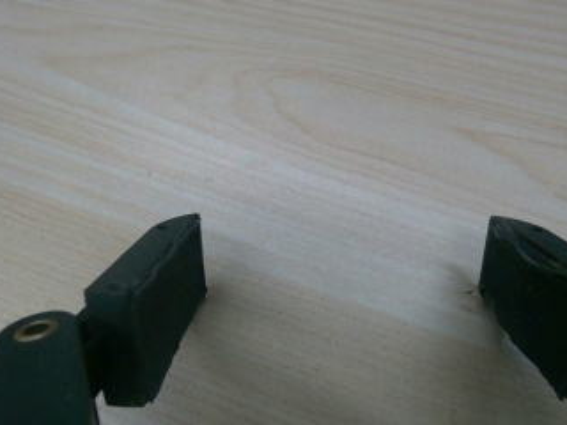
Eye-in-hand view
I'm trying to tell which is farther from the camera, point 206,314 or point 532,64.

Point 532,64.

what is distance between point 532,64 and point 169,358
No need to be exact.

16cm.

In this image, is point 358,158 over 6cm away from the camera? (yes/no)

Yes.

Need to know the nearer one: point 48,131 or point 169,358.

Point 169,358.

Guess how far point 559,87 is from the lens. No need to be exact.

14cm.

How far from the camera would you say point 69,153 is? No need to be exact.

14cm.

